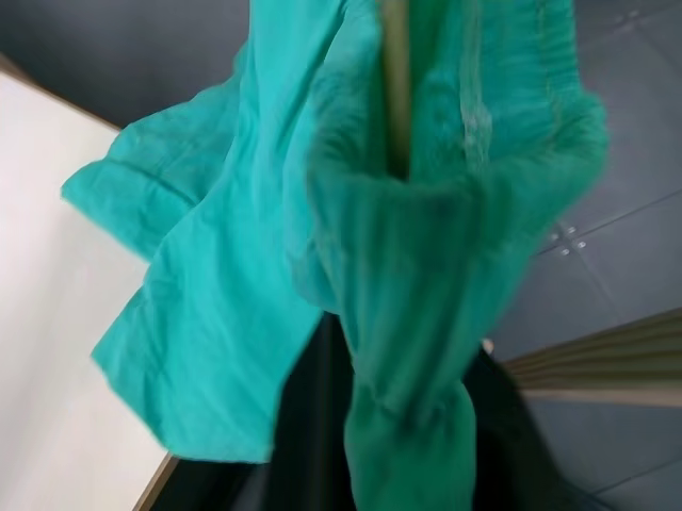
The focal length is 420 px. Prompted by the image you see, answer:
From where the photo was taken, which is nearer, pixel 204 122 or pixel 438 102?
pixel 438 102

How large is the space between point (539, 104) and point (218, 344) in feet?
0.59

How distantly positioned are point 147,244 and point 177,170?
50mm

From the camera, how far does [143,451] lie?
0.24m

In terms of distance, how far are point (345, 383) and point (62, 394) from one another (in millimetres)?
274

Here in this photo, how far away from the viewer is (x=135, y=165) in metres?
0.27

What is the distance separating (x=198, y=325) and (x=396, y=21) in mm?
187

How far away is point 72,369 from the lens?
264 mm

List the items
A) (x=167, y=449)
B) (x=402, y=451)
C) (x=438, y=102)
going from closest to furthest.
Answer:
(x=402, y=451), (x=438, y=102), (x=167, y=449)

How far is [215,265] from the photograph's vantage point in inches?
8.50

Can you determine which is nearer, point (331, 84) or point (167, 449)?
point (331, 84)

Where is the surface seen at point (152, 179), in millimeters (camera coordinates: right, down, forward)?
(-116, -49, 258)

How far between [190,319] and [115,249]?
0.10 meters

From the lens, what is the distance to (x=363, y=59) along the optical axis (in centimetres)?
7.5

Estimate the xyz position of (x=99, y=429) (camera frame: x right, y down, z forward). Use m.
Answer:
(-0.146, 0.105, 0.250)

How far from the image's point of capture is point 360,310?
0.06 m

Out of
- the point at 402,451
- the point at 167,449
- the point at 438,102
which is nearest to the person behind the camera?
the point at 402,451

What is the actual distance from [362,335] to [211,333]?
0.567 ft

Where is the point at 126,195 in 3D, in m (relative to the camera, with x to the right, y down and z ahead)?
(-0.133, -0.038, 0.257)

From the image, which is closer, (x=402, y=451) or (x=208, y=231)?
(x=402, y=451)

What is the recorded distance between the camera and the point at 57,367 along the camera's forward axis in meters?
0.27

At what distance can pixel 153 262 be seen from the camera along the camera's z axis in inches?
9.17

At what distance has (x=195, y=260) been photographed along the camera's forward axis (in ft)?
0.74
